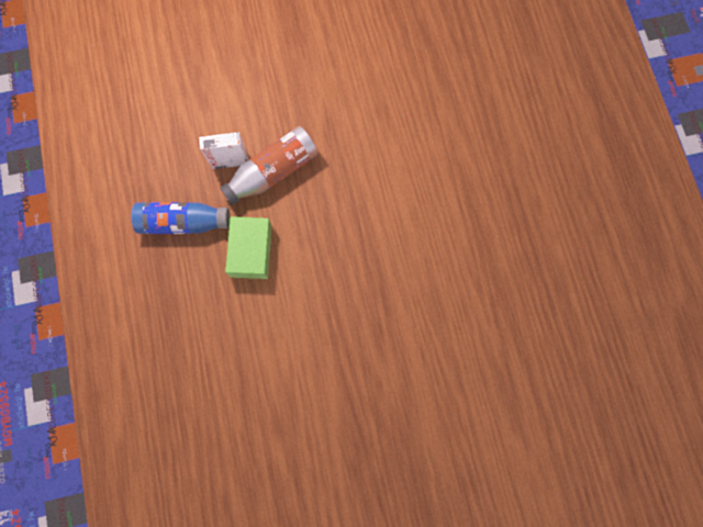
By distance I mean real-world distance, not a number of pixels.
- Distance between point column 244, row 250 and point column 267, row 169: 121 millimeters
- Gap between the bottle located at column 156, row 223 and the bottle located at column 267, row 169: 7 millimeters
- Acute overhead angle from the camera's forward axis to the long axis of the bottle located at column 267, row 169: 51 deg
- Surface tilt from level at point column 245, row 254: 0 deg
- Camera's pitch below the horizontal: 78 deg
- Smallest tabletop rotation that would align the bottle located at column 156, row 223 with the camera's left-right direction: 0 deg
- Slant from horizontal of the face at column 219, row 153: 90 deg
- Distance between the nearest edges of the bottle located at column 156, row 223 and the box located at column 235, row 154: 62 millimeters
